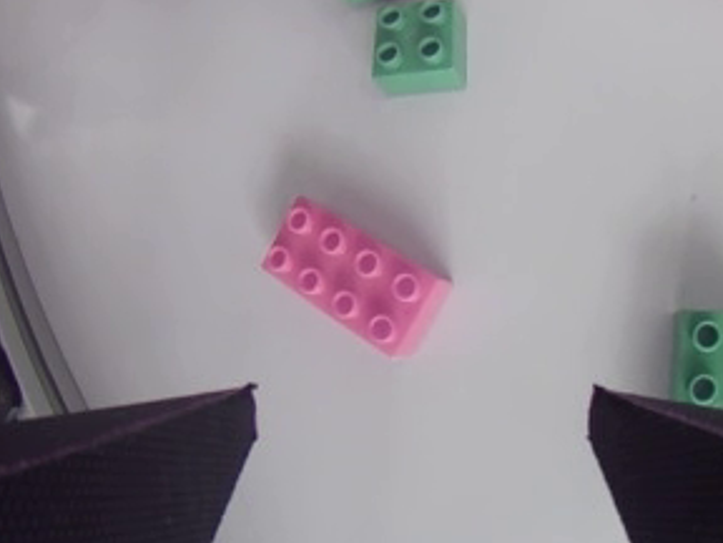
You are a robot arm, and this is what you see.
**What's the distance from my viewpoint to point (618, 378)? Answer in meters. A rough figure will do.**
0.17 m.

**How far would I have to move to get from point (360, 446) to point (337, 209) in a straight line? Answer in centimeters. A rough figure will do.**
9 cm.

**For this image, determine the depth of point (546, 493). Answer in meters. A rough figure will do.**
0.18 m.

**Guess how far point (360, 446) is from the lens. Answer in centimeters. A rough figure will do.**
21 cm.

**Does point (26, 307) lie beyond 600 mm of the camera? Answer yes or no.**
No.

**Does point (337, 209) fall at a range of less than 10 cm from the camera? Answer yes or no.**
No.

